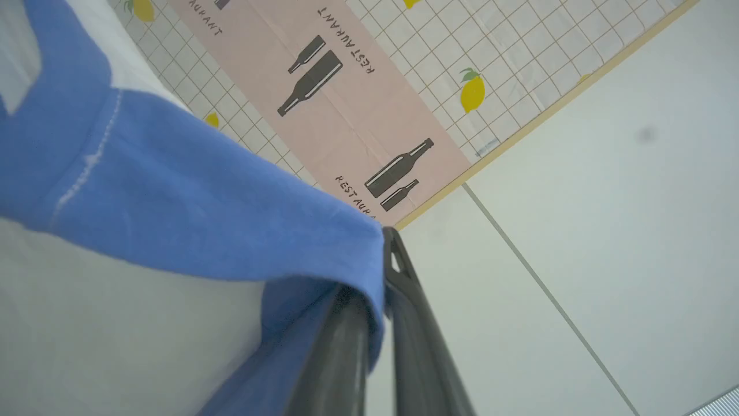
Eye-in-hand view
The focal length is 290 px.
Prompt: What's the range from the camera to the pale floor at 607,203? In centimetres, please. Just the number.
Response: 76.5

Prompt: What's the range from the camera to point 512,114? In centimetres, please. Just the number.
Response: 58.5

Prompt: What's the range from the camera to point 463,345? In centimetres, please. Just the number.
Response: 89.4

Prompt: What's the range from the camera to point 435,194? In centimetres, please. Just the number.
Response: 63.4

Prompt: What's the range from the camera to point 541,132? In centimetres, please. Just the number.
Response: 74.6

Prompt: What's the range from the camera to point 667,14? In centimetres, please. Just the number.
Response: 51.5

